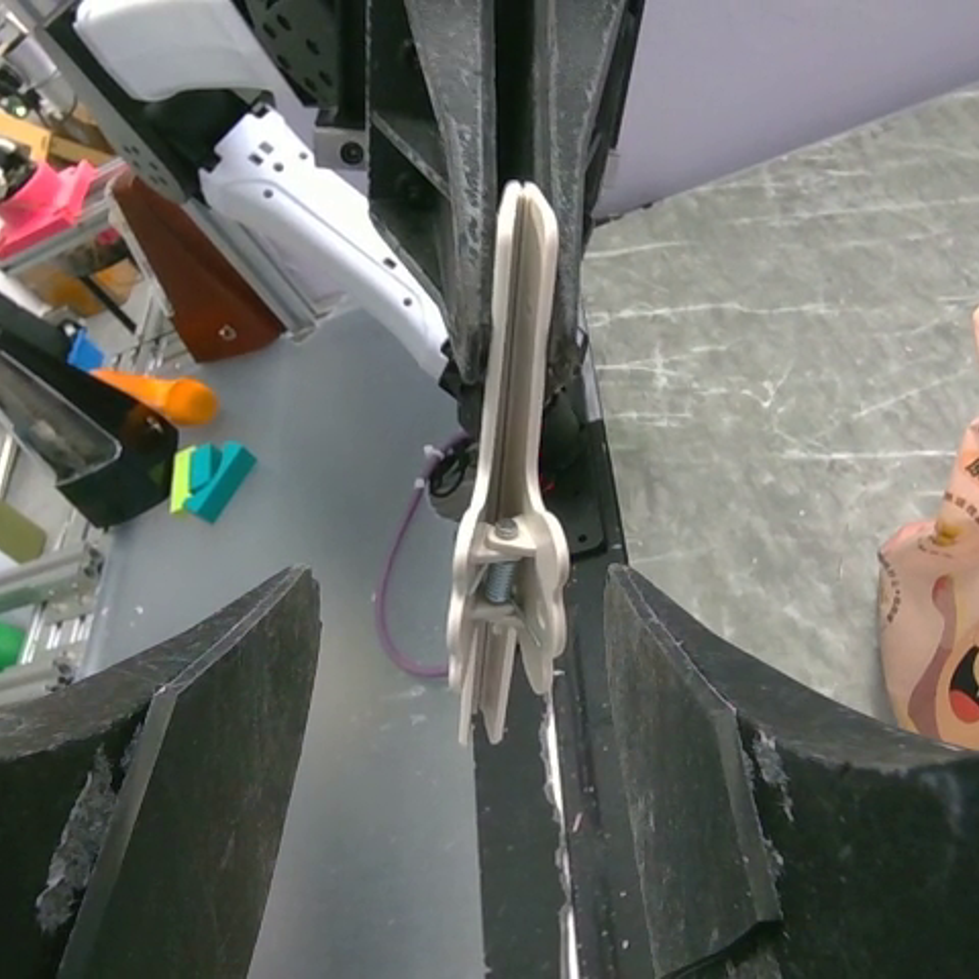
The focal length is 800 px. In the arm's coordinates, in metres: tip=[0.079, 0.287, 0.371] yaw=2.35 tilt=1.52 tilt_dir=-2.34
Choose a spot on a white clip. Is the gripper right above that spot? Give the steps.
White clip: at (510, 545)
Where the gripper would land: (475, 601)
Error right in the picture ≈ 0.008 m
Error up in the picture ≈ 0.011 m
Picture right, in the arm's axes = (cos(yaw), sin(yaw)) = (cos(2.35), sin(2.35)) = (-0.703, 0.711)
Picture up, in the arm's axes = (-sin(yaw), cos(yaw)) = (-0.711, -0.703)
Move = error right · picture right + error up · picture up = 0.008 · (-0.703, 0.711) + 0.011 · (-0.711, -0.703) = (-0.013, -0.002) m
New position = tip + move = (0.079, 0.287) + (-0.013, -0.002) = (0.066, 0.285) m
Distance to move = √((-0.013)² + (-0.002)²) = 0.013 m
Lined up (within 0.02 m)? 0.013 < 0.02, so yes
